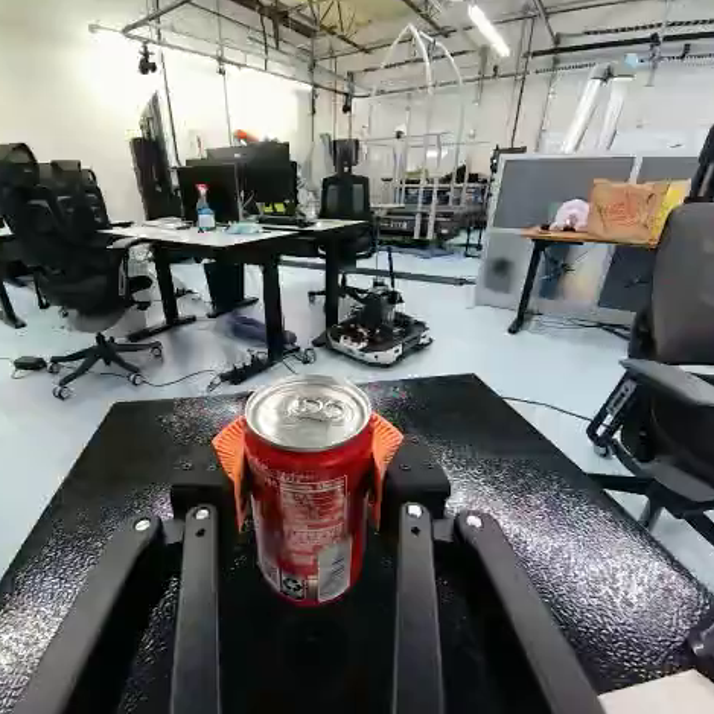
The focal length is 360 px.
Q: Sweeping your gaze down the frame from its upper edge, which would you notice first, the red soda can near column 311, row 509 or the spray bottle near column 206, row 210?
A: The spray bottle
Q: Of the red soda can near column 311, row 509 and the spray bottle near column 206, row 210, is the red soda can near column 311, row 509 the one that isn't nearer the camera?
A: No
